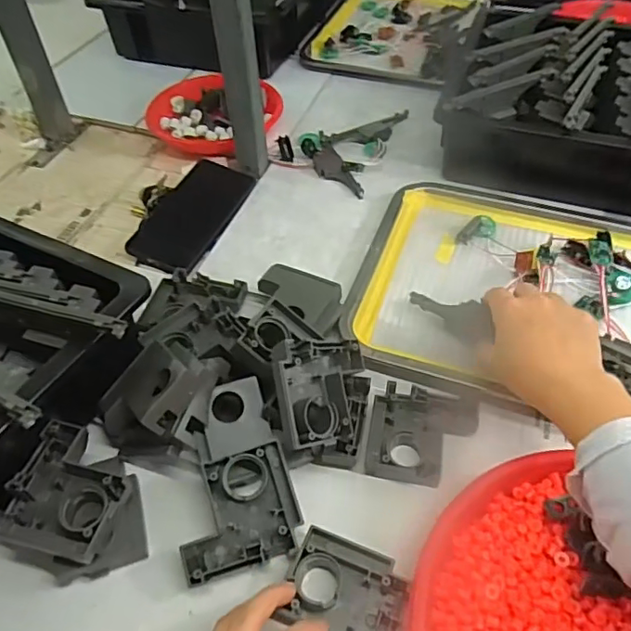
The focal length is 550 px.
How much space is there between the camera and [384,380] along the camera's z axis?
46.1 cm

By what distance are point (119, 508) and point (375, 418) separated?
20.0 cm

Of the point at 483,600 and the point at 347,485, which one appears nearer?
the point at 483,600

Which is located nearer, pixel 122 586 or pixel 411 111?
pixel 122 586

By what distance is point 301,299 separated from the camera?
49.6cm

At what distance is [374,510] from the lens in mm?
409

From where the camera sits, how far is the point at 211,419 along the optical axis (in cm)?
42.0

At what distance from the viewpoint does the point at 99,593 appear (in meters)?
0.378

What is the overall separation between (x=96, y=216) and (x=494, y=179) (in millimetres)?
485

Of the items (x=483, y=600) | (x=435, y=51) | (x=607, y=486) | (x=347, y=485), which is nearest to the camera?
(x=607, y=486)

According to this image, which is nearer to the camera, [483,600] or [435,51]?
[483,600]

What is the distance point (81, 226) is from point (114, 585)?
0.416 metres

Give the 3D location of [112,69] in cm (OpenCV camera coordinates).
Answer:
(-34.0, -41.3, 92.1)

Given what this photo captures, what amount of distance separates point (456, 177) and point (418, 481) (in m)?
0.407

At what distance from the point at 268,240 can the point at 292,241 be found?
0.027 metres

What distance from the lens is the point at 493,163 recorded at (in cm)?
66.8

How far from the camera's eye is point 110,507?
37.3 cm

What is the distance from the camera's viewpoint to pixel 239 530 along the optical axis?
0.393 m

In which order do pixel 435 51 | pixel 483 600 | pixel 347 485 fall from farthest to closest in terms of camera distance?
pixel 435 51, pixel 347 485, pixel 483 600

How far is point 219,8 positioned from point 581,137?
1.293ft

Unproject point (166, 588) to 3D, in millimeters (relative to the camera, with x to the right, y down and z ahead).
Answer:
(-101, 185, 379)

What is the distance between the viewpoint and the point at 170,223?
63.0 centimetres

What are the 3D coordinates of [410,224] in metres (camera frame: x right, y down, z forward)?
(0.105, -0.101, 0.604)
